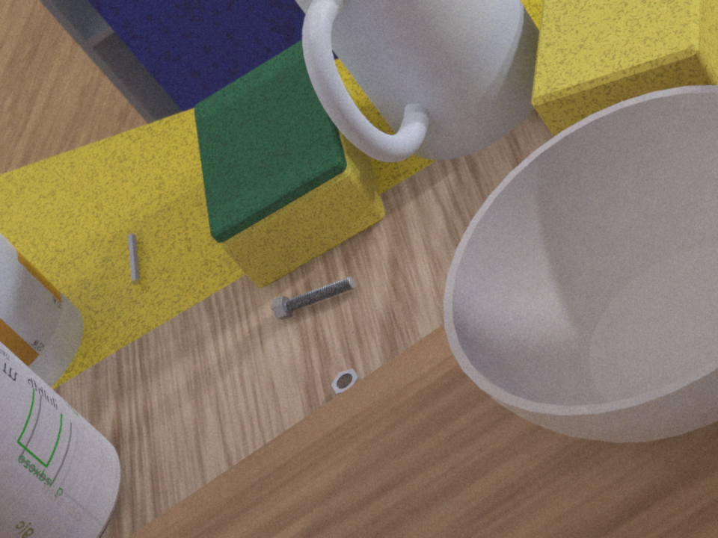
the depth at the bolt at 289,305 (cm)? 62.5
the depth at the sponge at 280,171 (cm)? 63.1
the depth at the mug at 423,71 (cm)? 60.7
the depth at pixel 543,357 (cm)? 50.4
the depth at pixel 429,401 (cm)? 54.1
